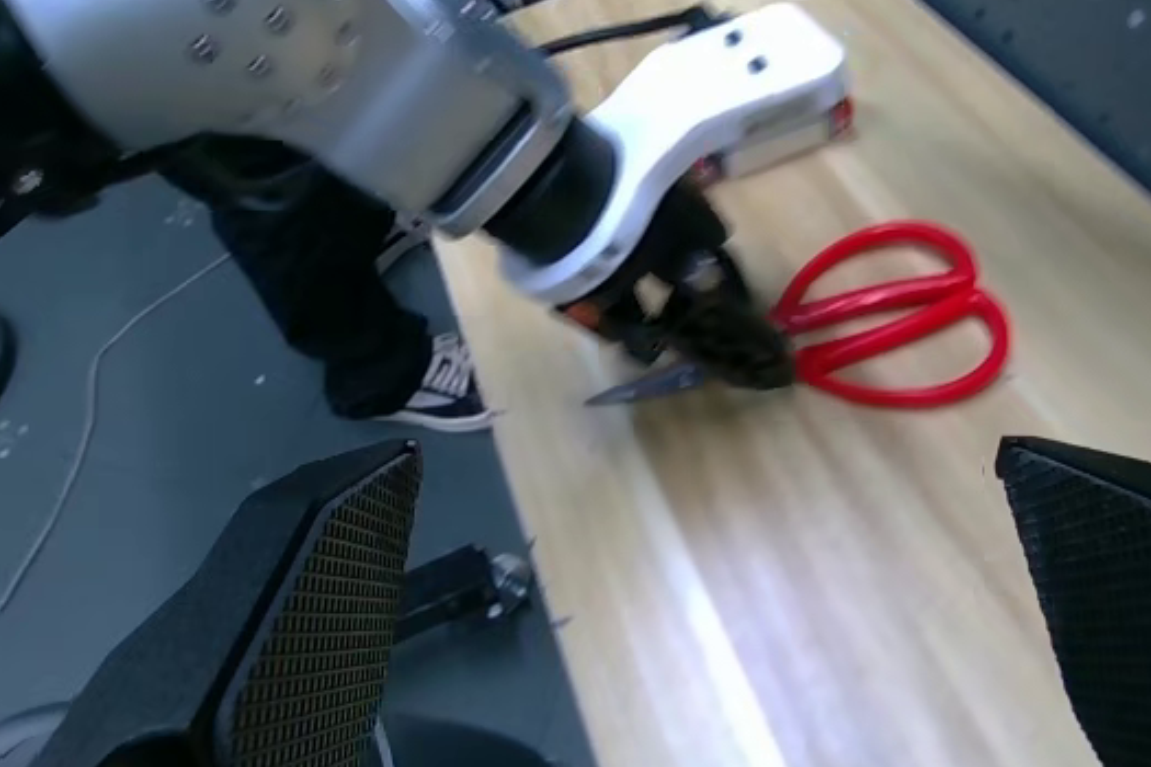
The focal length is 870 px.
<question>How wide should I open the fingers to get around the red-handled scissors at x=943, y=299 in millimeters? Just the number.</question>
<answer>76</answer>
